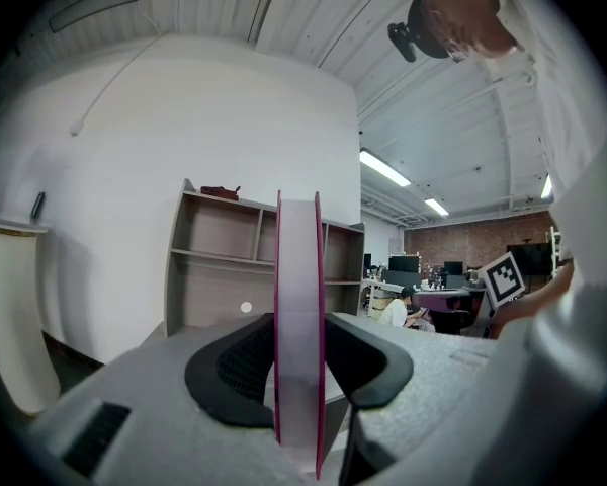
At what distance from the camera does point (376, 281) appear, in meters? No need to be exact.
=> roughly 2.93 meters
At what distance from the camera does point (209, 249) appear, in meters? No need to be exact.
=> roughly 0.60 meters
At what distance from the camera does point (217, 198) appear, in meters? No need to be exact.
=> roughly 0.51 meters
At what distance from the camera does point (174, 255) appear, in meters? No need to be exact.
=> roughly 0.47 meters
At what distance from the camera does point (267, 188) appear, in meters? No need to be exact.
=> roughly 0.73 meters
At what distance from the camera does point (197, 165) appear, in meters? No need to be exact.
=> roughly 0.59 meters
